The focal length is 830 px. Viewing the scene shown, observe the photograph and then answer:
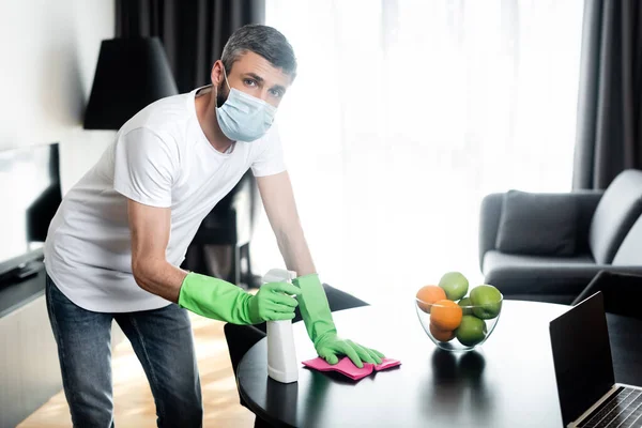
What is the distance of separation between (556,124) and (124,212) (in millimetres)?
3460

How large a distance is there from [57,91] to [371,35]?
197 cm

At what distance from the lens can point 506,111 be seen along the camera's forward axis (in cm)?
497

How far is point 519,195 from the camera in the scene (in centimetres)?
436

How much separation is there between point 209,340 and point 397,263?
4.95 feet

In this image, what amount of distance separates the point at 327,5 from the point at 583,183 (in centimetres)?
185

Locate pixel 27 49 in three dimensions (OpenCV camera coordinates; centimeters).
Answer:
(-127, -71, 359)

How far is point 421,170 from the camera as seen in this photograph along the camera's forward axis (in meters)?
5.13

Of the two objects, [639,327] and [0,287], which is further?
[0,287]

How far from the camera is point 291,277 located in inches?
70.8

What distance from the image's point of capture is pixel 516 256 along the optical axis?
4.17m

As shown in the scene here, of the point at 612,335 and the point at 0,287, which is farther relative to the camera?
the point at 0,287

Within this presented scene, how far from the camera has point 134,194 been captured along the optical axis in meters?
1.84

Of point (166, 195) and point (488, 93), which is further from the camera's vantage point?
point (488, 93)

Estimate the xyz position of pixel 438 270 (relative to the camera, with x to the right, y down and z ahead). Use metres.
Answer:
(0.73, 0.35, 5.20)

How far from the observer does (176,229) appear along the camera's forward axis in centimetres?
217

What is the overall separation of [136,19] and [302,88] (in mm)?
1098

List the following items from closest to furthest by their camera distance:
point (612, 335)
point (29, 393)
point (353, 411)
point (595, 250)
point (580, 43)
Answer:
point (353, 411) → point (612, 335) → point (29, 393) → point (595, 250) → point (580, 43)

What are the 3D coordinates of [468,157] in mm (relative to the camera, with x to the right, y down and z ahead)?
(897, -343, 5070)

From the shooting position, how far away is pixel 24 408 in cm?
316

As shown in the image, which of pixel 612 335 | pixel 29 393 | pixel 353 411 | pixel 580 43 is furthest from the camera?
pixel 580 43

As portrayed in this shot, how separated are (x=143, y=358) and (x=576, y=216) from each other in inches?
110

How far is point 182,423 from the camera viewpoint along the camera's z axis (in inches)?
85.6
